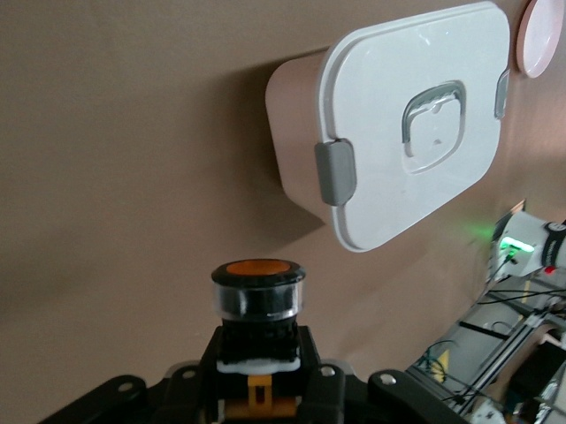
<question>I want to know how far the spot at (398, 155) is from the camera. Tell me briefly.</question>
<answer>It's 37.1 cm away.</answer>
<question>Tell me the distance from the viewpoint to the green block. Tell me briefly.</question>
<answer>I'd need a view that shows the green block, and this one doesn't.</answer>
